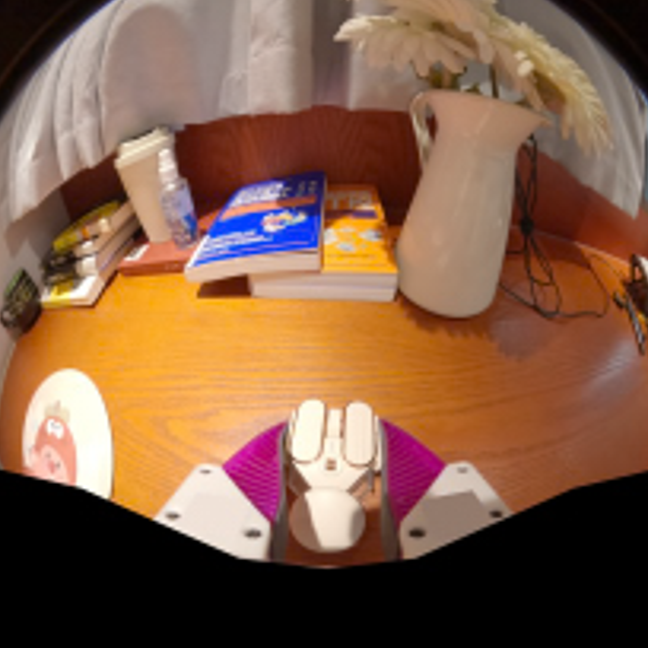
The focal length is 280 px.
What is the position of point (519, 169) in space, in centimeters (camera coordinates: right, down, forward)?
(32.4, -25.3, 31.7)

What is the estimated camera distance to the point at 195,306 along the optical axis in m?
0.291

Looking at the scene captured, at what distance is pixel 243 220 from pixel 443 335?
10.13 inches

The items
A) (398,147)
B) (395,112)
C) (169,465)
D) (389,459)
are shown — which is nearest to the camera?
(389,459)

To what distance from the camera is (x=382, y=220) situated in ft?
1.051

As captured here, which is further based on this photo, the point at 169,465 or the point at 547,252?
the point at 547,252

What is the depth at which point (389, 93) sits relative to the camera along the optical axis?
0.215 m

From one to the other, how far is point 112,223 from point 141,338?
0.598 ft

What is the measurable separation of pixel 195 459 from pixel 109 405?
0.393 feet

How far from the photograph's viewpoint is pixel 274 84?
0.540 ft

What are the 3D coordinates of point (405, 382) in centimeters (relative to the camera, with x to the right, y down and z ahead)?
(6.8, 5.0, 22.6)

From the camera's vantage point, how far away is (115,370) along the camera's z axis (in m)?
0.234

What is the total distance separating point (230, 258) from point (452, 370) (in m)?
0.234

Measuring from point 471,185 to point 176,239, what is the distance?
0.340 metres

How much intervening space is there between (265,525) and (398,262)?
261 mm

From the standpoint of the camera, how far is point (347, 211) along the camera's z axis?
33.4cm

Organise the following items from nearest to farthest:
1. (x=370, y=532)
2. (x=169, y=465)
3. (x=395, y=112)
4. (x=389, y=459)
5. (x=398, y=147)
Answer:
(x=389, y=459)
(x=370, y=532)
(x=169, y=465)
(x=395, y=112)
(x=398, y=147)

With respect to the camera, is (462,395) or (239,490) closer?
(239,490)

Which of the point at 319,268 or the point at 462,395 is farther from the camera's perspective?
the point at 319,268

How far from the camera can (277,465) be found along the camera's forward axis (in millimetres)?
106

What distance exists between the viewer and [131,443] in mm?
185

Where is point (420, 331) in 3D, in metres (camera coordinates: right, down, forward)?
(0.094, 0.008, 0.260)

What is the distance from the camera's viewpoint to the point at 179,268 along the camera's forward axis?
1.067 ft
